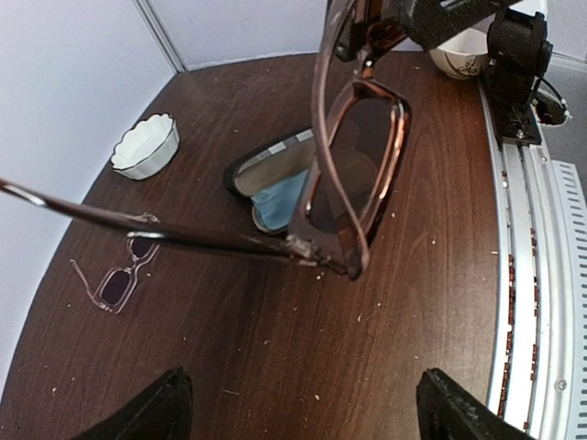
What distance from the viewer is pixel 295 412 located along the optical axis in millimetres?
253

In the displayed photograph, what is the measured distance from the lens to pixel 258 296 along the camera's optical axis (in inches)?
12.75

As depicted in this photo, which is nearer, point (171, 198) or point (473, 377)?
point (473, 377)

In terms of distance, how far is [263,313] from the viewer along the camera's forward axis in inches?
12.28

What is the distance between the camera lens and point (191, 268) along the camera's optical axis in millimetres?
364

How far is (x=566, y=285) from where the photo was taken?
236mm

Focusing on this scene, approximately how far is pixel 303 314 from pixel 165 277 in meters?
0.190

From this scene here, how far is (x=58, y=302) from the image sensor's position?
39.9 cm

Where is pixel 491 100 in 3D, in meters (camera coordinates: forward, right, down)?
(0.377, 0.285, -0.194)

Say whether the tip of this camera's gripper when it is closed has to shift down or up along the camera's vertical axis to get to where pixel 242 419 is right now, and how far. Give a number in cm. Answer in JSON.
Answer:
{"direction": "down", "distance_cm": 13.2}

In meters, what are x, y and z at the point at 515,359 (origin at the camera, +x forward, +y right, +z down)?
(0.222, 0.198, 0.121)

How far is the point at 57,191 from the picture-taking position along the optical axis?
0.485m

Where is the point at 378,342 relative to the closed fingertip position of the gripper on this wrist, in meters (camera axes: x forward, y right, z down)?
(0.176, 0.070, 0.053)

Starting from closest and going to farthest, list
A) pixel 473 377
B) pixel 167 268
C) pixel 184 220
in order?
1. pixel 473 377
2. pixel 167 268
3. pixel 184 220

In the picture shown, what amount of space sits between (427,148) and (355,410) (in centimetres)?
32.0

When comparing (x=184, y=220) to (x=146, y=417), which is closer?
(x=146, y=417)

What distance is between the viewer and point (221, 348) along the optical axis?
0.302m

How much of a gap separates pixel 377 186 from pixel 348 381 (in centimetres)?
23.0

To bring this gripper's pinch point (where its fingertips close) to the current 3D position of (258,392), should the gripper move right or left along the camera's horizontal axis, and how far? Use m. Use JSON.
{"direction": "left", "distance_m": 0.044}

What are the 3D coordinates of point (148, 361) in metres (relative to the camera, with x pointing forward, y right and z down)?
(0.312, -0.182, 0.157)

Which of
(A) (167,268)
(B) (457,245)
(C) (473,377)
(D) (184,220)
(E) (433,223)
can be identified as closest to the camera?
(C) (473,377)

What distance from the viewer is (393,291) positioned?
29.1 cm

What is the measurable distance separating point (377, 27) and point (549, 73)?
56.8cm

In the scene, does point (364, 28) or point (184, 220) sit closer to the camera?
point (364, 28)

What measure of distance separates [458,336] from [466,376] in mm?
39

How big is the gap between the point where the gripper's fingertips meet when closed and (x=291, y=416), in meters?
0.200

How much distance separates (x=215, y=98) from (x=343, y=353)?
0.525m
